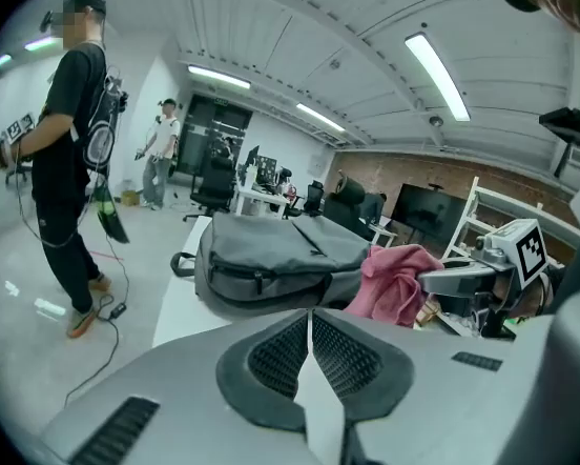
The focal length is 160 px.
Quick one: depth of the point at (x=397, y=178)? around 2.985m
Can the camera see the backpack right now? yes
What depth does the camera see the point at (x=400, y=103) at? around 1.835m
